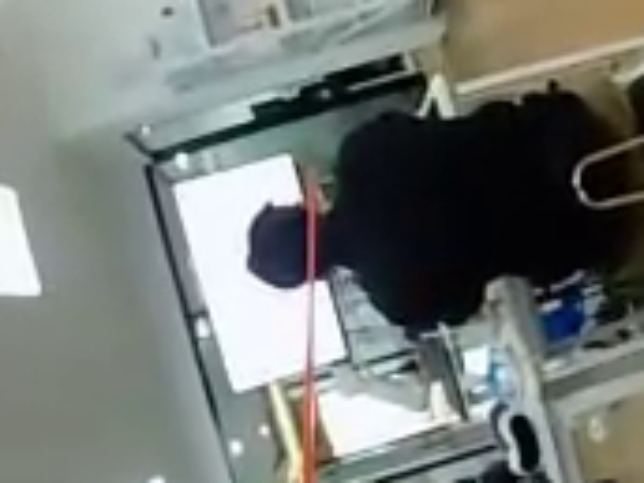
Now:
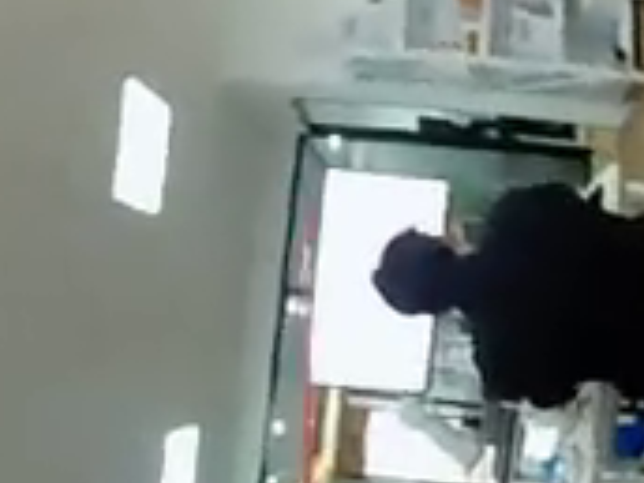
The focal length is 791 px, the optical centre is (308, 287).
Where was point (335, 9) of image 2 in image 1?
[134, 35]
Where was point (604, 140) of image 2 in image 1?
[430, 58]
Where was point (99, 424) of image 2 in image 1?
out of view
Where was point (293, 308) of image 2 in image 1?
[202, 331]
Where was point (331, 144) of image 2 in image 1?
[178, 163]
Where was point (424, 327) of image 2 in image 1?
[317, 295]
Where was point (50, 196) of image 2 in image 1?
out of view
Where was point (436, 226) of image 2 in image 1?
[291, 196]
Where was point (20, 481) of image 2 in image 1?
out of view
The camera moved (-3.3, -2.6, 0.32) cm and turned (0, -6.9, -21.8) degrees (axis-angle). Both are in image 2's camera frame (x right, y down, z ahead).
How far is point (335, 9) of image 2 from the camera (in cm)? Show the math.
Match in image 1: (134, 35)
Lens distortion: too large to triangulate
Depth by eye: about 471.9 cm
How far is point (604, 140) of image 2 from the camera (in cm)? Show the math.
Match in image 1: (430, 58)
Lens distortion: too large to triangulate
Depth by eye: about 509.2 cm
